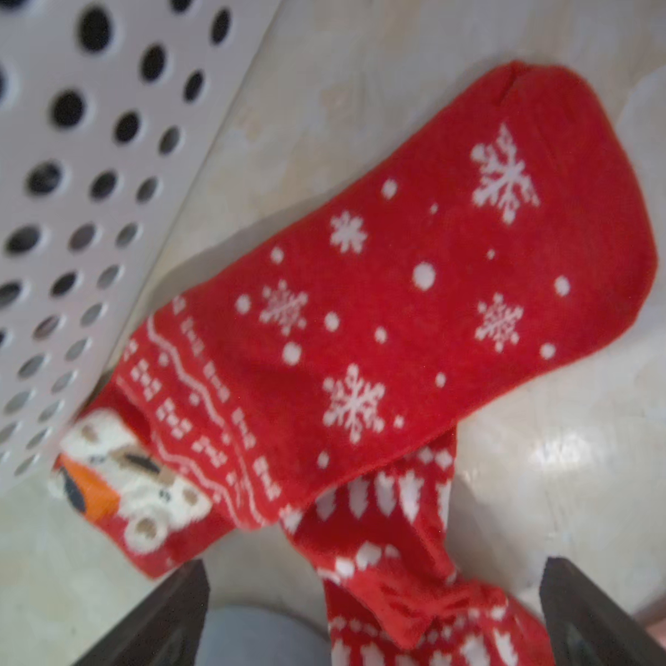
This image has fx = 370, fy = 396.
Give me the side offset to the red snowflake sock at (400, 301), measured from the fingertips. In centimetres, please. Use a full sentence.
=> With respect to the gripper tips, the lateral displacement of the red snowflake sock at (400, 301) is 0.6 cm to the right.
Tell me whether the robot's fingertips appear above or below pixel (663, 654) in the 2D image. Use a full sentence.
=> In the 2D image, the robot's fingertips are above pixel (663, 654).
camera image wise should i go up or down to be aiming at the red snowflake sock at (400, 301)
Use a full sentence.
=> In the camera picture, the jaws need to travel toward the red snowflake sock at (400, 301) by going up.
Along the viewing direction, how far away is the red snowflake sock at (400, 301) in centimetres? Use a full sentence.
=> The range from the camera to the red snowflake sock at (400, 301) is 11.8 cm.
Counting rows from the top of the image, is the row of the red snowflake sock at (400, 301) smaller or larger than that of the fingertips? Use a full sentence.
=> The row number is smaller for the red snowflake sock at (400, 301).
